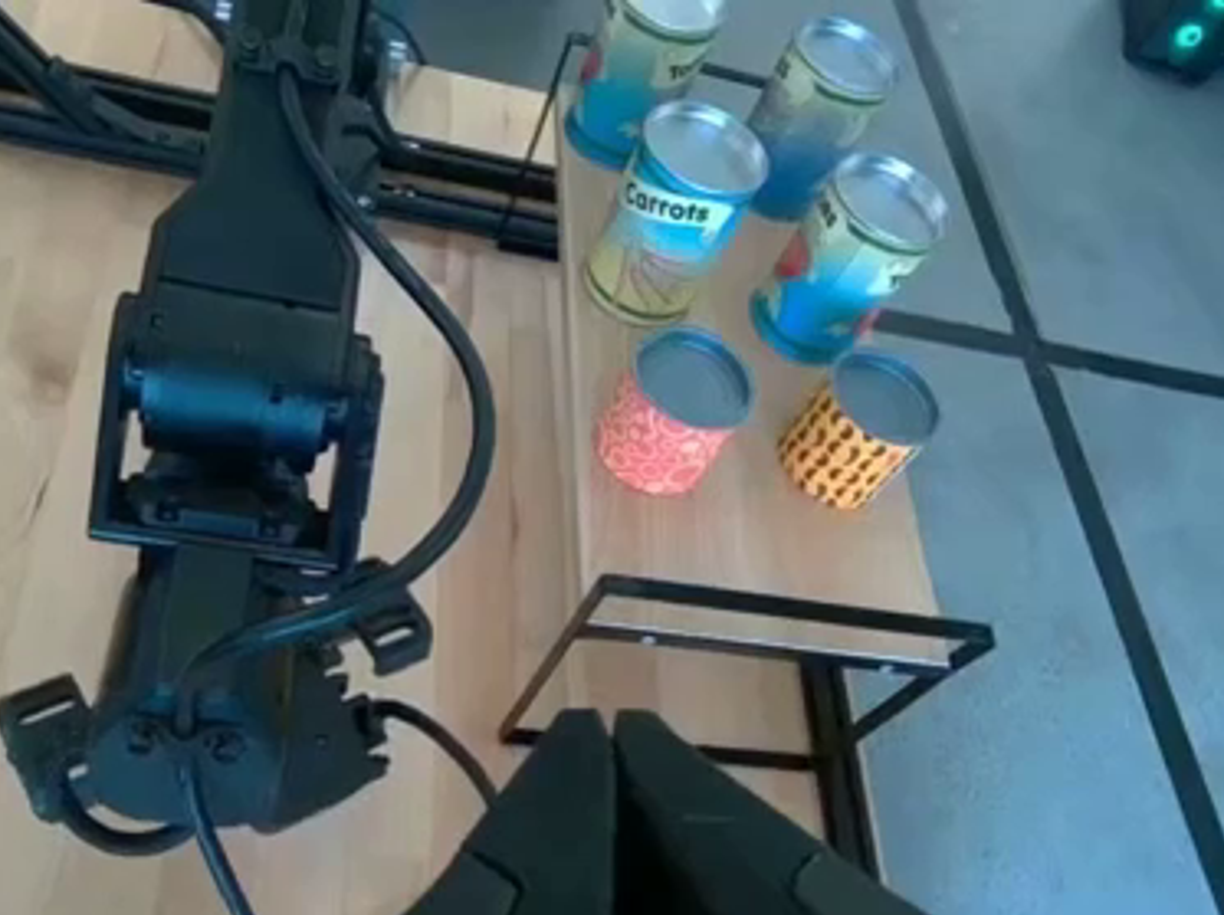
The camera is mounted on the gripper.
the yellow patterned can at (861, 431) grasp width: 0.056 m.
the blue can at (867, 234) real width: 0.060 m.
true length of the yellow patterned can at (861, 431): 0.082 m.
